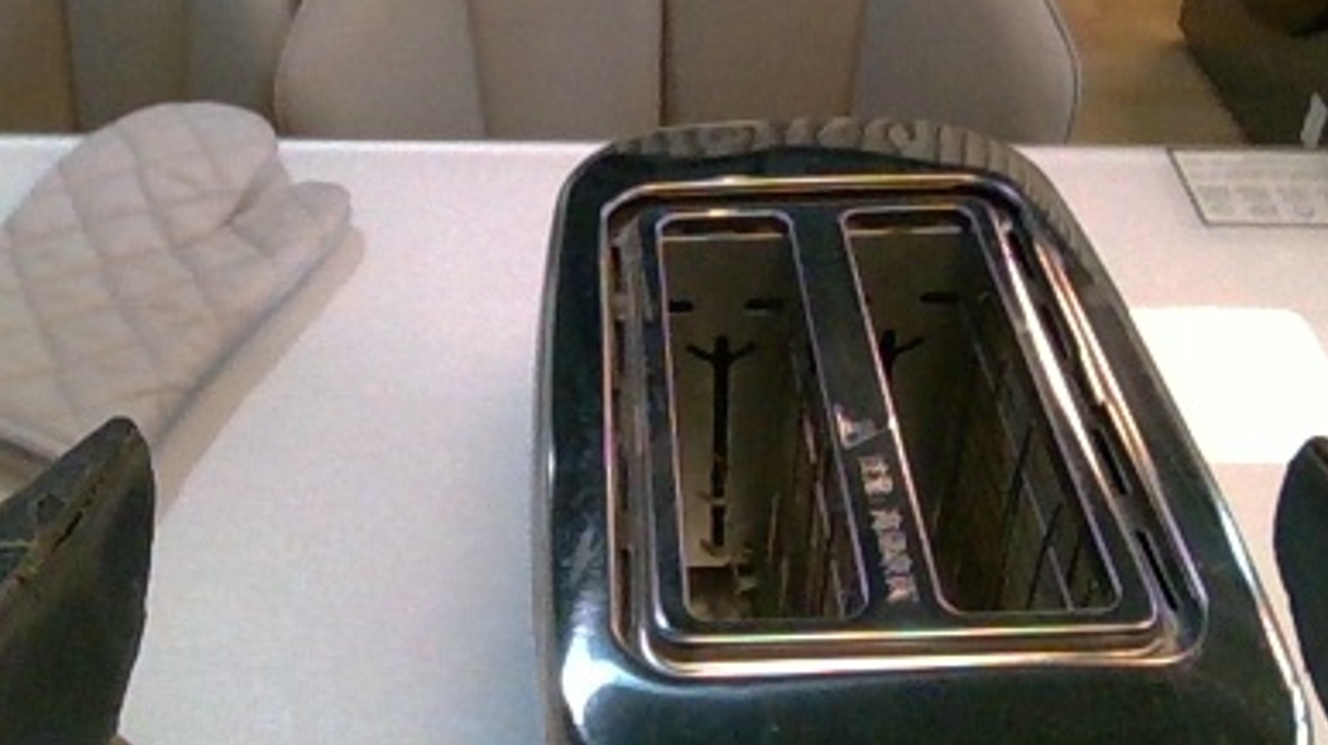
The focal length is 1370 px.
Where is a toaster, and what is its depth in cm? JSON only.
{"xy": [911, 708], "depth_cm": 25.8}
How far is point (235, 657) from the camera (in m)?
0.49
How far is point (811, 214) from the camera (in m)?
0.39
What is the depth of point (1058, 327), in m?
0.36
